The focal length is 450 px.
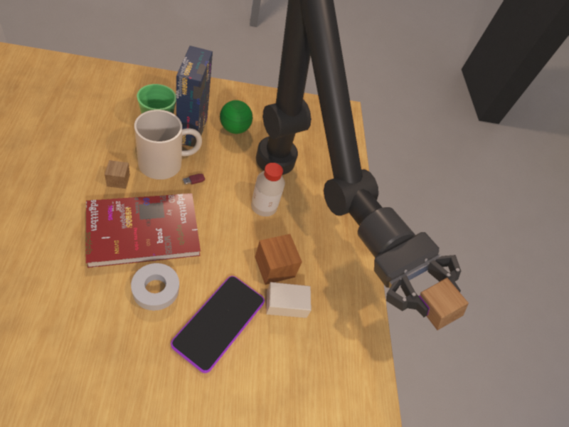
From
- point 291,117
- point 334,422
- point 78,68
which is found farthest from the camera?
point 78,68

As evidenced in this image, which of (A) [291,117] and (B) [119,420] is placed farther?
(A) [291,117]

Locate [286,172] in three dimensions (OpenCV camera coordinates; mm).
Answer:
(3, -80, 882)

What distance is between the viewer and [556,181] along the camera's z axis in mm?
2221

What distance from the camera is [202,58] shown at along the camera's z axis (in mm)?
790

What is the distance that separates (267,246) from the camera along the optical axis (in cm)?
72.3

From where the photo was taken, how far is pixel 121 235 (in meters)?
0.727

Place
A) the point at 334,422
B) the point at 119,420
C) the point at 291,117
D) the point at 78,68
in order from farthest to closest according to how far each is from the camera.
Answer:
the point at 78,68
the point at 291,117
the point at 334,422
the point at 119,420

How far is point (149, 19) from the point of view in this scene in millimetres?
2322

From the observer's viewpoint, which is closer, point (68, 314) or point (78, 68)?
point (68, 314)

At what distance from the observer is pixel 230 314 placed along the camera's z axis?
2.282 ft

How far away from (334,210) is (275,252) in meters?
0.117

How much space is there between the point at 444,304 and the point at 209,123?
0.585m

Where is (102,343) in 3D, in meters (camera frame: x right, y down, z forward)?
(-0.259, 0.184, 0.642)

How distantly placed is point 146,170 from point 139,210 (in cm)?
8.8

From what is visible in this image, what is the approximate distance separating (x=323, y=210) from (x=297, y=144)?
0.553 feet

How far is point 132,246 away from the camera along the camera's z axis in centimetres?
72.0

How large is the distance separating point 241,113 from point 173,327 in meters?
0.424

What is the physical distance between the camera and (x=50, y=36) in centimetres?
210.3

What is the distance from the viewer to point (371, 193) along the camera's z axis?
71.9cm

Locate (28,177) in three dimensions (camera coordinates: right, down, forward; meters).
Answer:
(-0.437, -0.061, 0.773)

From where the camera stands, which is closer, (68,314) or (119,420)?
(119,420)

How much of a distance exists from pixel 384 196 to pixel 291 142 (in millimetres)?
1174
